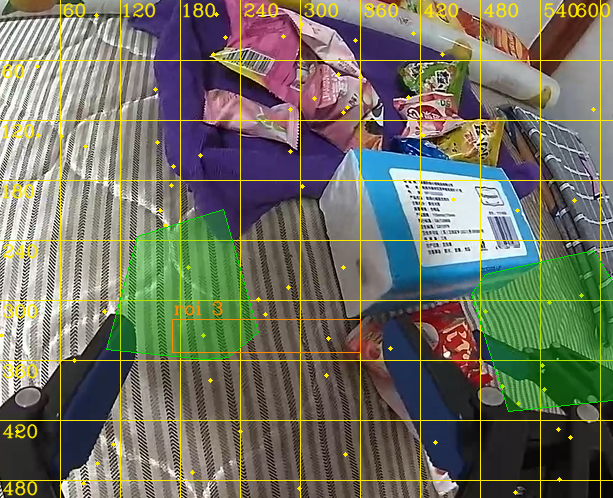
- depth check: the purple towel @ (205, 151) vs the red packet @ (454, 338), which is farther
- The red packet
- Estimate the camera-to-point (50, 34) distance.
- 242 millimeters
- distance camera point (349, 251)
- 226 millimeters
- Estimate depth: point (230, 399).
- 182 millimeters
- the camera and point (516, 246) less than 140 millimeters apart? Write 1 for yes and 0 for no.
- 0
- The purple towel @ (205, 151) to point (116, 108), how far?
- 105 millimeters
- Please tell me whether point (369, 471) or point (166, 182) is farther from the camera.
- Point (166, 182)
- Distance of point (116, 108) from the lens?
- 237 millimeters
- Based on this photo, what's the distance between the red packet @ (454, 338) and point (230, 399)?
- 143 millimeters
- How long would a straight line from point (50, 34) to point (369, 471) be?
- 426 millimeters
